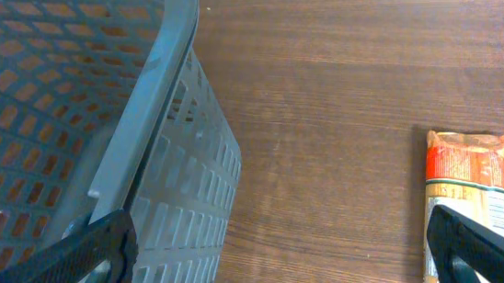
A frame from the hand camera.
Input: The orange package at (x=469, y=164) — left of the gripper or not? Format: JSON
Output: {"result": false}
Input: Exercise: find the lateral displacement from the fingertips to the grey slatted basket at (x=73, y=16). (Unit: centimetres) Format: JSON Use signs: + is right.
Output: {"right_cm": -17.8}
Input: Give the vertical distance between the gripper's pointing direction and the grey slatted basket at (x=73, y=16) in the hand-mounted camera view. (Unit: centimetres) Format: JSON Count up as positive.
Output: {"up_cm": 3.9}
